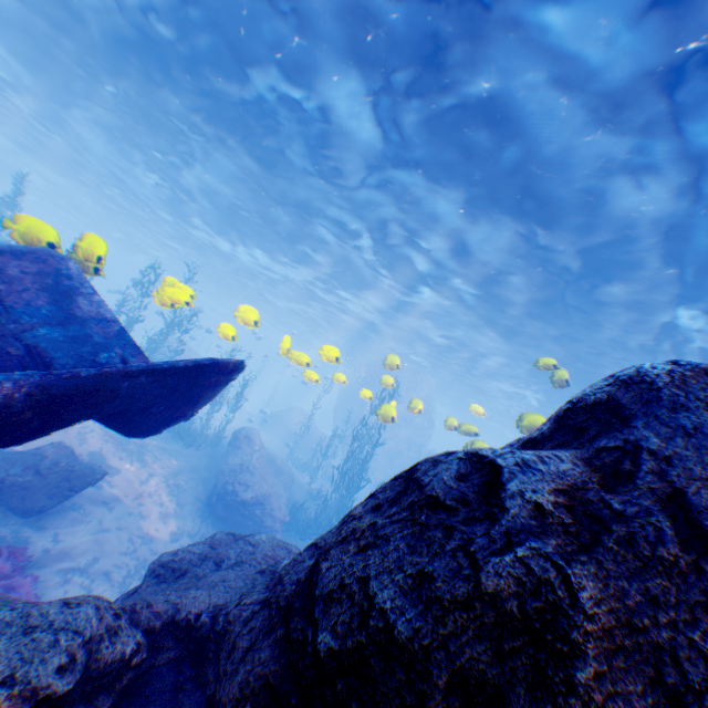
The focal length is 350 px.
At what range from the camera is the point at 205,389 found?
5.36 meters

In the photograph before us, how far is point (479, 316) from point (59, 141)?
97.2 ft

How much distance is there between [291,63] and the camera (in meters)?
10.3

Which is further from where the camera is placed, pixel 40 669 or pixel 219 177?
pixel 219 177

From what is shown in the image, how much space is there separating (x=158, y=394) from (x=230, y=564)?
2250mm

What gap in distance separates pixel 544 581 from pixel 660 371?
4.53ft

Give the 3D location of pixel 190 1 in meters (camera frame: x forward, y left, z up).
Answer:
(9.91, 4.57, 9.87)

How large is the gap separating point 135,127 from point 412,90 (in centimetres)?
1547

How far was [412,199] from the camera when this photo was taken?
13398 millimetres

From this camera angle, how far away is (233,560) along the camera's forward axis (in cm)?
428

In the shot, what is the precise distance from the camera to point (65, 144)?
2367 centimetres

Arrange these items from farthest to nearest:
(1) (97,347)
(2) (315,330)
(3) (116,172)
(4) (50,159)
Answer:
(2) (315,330) → (4) (50,159) → (3) (116,172) → (1) (97,347)

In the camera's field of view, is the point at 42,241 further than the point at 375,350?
No

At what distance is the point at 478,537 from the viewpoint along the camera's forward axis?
1265 millimetres

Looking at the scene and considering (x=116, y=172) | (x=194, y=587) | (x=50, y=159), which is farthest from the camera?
(x=50, y=159)

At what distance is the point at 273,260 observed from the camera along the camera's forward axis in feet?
86.8

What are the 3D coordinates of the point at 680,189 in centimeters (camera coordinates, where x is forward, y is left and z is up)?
(870, -803, 404)

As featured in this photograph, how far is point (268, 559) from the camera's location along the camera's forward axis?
4.32 meters

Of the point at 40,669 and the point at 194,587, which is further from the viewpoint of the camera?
the point at 194,587

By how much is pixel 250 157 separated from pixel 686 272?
16.7 meters

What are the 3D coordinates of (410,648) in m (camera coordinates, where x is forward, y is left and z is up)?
(1.12, -0.18, -0.93)

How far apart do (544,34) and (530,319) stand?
41.2ft

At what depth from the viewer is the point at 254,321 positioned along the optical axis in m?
9.39
